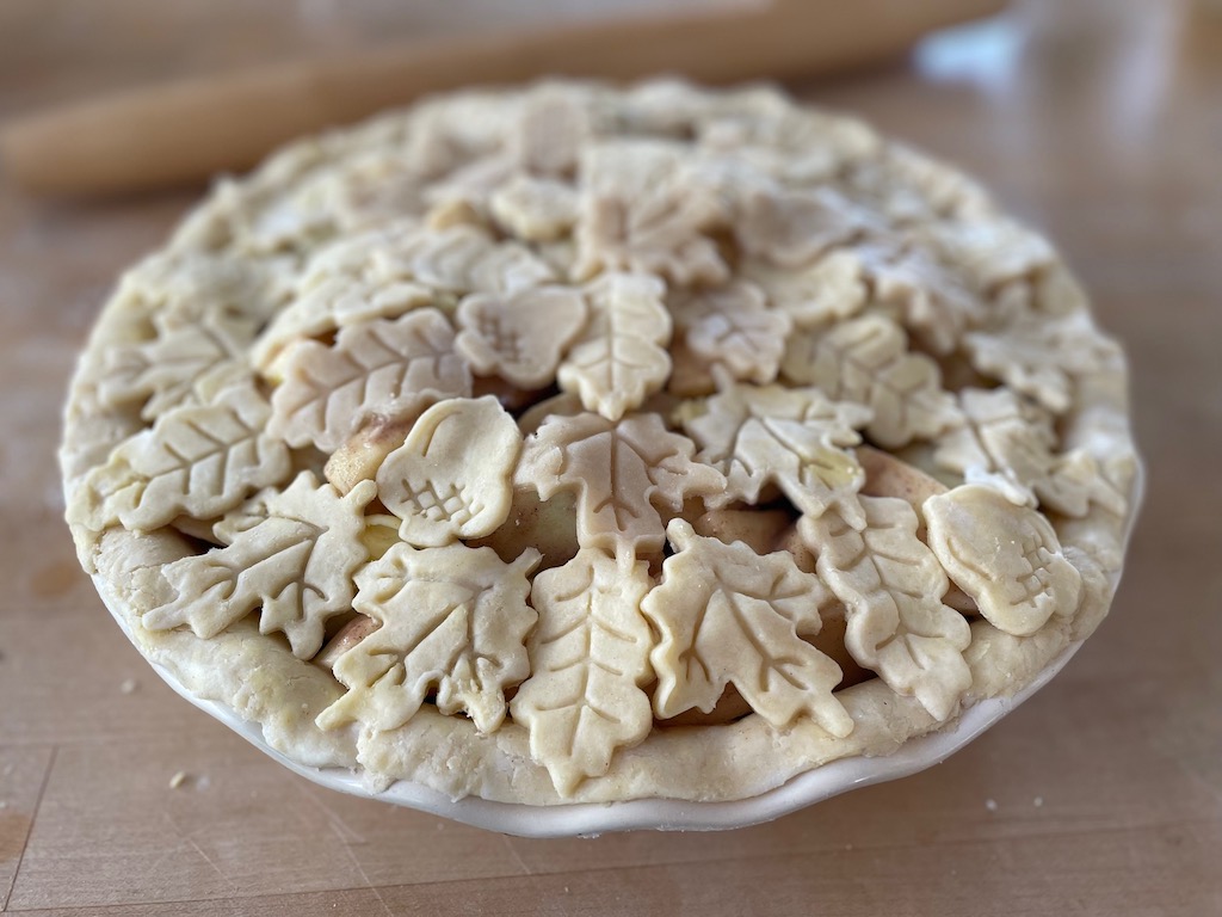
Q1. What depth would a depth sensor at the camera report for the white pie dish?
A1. 30.0 cm.

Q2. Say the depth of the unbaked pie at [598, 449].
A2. 32.9 cm.

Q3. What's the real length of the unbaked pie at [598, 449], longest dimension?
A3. 25.2 cm.

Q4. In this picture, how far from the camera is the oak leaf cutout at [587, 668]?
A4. 30.7 cm.

